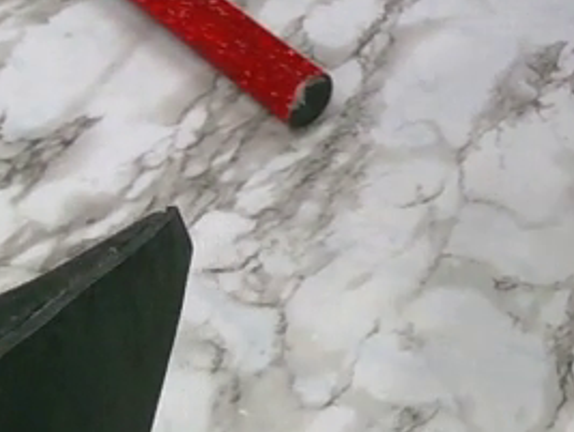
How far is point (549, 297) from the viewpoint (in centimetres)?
43.9

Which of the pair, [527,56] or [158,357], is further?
[527,56]

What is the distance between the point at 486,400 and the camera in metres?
0.409

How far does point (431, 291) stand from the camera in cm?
44.6

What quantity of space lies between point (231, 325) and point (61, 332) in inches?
13.28

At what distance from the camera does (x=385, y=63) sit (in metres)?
0.548

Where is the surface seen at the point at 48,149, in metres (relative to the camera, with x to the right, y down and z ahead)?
(-0.137, -0.040, 0.519)

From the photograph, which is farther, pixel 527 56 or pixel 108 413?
pixel 527 56

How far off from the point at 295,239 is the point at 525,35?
228mm

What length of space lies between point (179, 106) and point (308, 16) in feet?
0.378

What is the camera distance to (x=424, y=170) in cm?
49.4

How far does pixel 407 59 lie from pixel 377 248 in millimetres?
151

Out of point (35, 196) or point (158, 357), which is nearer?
point (158, 357)

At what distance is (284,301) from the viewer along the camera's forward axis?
17.65 inches

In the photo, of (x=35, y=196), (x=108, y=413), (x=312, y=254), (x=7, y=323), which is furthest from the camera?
(x=35, y=196)

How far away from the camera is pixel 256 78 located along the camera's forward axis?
1.659ft

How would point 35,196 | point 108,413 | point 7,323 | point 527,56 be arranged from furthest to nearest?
1. point 527,56
2. point 35,196
3. point 108,413
4. point 7,323

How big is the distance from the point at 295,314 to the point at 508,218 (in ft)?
0.433

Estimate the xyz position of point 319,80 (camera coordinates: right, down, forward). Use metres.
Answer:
(0.019, -0.080, 0.494)

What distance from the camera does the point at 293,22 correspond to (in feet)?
1.891

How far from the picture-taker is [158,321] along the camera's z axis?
0.143m

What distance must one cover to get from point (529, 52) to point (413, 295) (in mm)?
208

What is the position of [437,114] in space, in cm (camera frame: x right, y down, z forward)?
(9.4, -6.3, 51.9)
